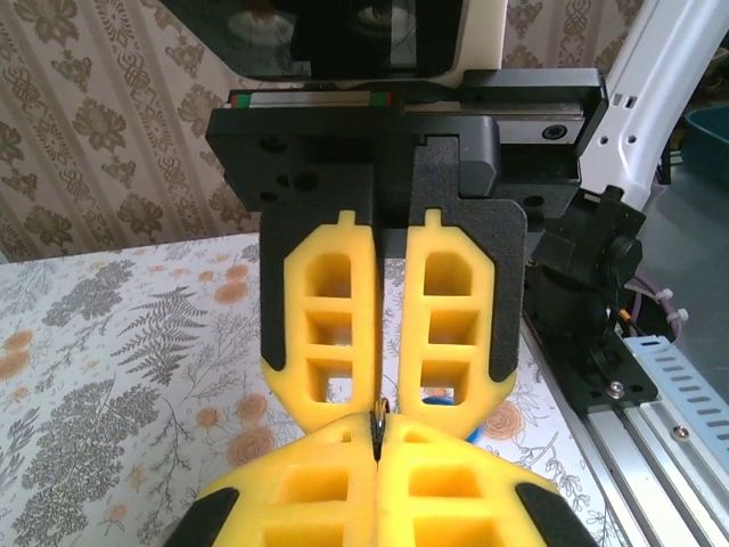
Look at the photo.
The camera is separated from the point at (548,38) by 56.4 centimetres.
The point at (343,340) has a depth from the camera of 11.2 centimetres.
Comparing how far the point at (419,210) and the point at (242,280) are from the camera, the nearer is the point at (419,210).
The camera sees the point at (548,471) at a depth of 32.3 centimetres.
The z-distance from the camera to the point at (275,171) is 11.8 centimetres.
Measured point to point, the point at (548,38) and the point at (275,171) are 58.3 centimetres apart.
